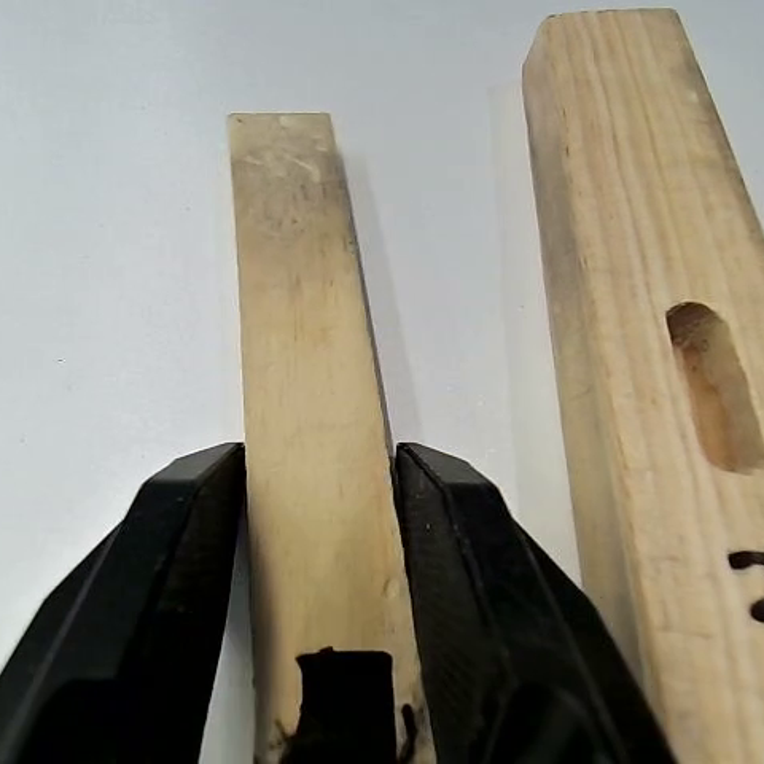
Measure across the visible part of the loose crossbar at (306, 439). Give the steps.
Physical size ≈ 2.7 cm
Opposite edges: (246, 442), (389, 435)
Size in pixels = √((389 - 246)² + (442 - 435)²) = 143 px
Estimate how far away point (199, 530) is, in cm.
7.4
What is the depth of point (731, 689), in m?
0.068
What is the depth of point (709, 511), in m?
0.078
